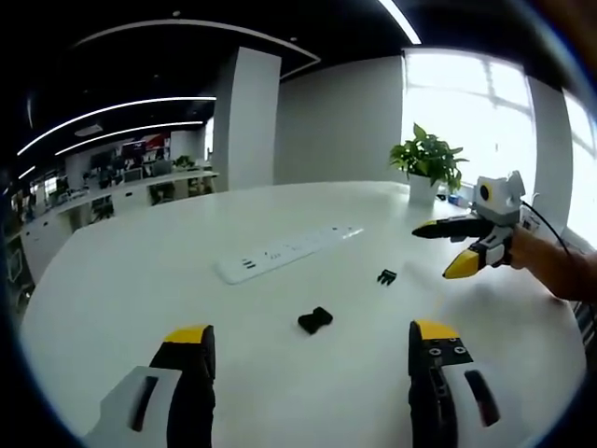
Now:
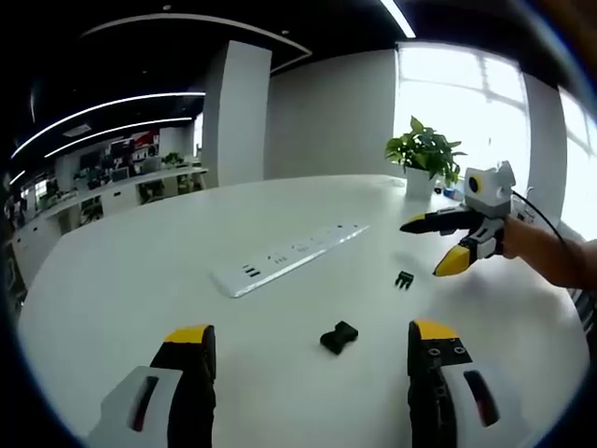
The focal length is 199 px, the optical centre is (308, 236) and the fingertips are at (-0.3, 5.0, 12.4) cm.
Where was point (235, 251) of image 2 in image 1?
[237, 247]
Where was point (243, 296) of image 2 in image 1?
[242, 283]
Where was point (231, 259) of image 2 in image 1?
[232, 253]
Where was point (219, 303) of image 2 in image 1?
[219, 292]
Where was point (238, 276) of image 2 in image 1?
[237, 267]
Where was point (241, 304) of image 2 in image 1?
[239, 291]
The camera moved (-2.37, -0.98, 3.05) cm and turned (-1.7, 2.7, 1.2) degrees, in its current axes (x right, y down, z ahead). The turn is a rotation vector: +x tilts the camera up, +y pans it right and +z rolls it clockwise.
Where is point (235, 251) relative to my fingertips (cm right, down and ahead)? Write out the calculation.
Same point in image 1: (237, 247)
Lens distortion: small
With the camera's turn undone = (237, 247) rotated by (1.7, -2.7, -1.2) degrees = (227, 243)
Shift in x = 227 - 235 = -8 px, too small to triangulate
Depth by eye ≈ 27.0 cm
Right of the camera ≈ -10.4 cm
Down from the camera ≈ 2.2 cm
From the fingertips = (right, down, depth) - fingertips = (-10.4, 2.2, 27.0) - (-0.3, 5.0, 12.4) = (-10.1, -2.8, 14.6) cm
Would closing now pinch that exact spot? no
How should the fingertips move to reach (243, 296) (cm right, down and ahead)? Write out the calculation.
Same point in image 1: (242, 283)
Lens distortion: small
With the camera's turn undone = (242, 283) rotated by (1.7, -2.7, -1.2) degrees = (233, 279)
Shift in y = 279 - 296 = -17 px
Pixels from centre = 279 - 236 = 43 px
Depth = (focal length × move down - pixels from centre × move ahead) / shift = (199 × (-0.98) - 43 × 3.05) / (-17) = (-195.02 - 131.15) / (-17) = -326.17 / (-17) = 19.2 cm
Right of the camera ≈ -6.7 cm
Down from the camera ≈ 6.2 cm
From the fingertips = (right, down, depth) - fingertips = (-6.7, 6.2, 19.2) - (-0.3, 5.0, 12.4) = (-6.4, 1.2, 6.8) cm
Would closing now pinch that exact spot? no
